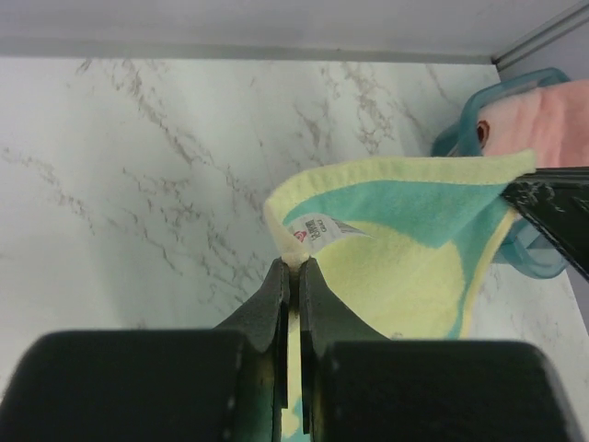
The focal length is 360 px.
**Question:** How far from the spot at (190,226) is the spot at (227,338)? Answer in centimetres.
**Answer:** 28.8

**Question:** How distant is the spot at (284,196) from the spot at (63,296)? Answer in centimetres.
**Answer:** 19.0

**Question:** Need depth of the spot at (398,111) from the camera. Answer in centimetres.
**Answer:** 47.9

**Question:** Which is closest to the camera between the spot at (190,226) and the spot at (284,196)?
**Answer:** spot at (284,196)

